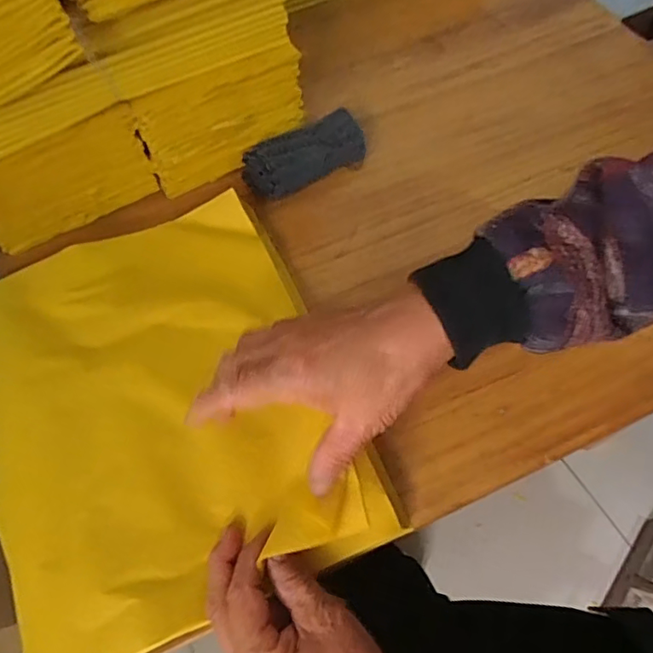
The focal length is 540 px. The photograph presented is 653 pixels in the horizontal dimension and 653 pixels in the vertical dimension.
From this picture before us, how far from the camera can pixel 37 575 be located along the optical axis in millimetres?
322

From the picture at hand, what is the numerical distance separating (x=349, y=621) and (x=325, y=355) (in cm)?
14.7

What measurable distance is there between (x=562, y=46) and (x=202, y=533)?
0.578 meters

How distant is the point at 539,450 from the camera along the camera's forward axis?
36.1 centimetres

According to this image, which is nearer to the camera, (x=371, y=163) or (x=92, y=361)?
(x=92, y=361)

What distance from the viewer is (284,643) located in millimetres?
277

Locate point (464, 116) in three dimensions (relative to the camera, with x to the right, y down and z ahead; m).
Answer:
(0.133, -0.203, 0.523)

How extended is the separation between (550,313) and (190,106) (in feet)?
1.071

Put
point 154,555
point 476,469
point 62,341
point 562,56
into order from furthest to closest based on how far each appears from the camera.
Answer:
point 562,56 > point 62,341 > point 476,469 > point 154,555

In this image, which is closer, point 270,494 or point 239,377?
point 239,377

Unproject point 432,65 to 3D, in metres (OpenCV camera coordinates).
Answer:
(0.108, -0.266, 0.553)

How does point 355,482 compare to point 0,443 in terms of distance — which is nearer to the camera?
point 355,482

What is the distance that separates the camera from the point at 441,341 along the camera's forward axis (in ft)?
0.924

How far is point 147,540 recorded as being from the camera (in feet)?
1.073

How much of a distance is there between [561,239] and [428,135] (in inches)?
11.09

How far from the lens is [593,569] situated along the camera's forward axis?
726mm

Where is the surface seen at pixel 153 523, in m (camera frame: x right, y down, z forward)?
(-0.109, 0.124, 0.332)

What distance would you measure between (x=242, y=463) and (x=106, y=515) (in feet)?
0.290

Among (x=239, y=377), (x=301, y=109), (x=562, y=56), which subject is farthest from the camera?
(x=562, y=56)

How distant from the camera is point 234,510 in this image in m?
0.340

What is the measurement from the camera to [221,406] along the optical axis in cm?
29.1

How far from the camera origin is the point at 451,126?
1.699 feet

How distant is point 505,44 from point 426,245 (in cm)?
27.9
